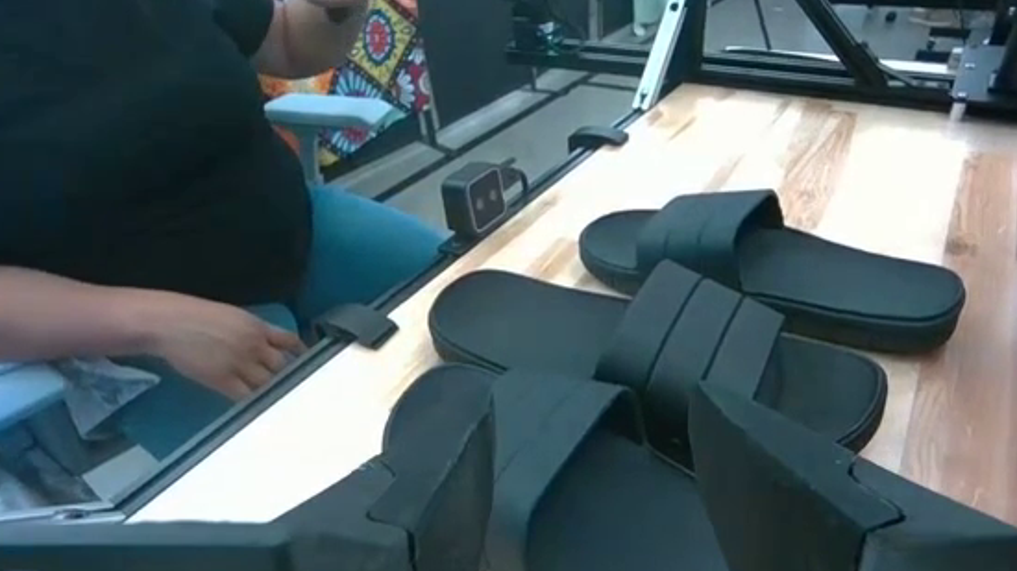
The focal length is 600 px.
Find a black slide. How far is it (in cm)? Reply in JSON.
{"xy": [858, 298], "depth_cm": 35.7}
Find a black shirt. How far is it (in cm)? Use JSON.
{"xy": [122, 174], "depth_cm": 49.3}
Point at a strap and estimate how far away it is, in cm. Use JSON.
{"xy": [690, 231], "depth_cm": 38.0}
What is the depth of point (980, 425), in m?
0.310
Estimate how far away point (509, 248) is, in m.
0.479
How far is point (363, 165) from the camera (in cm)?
275.1
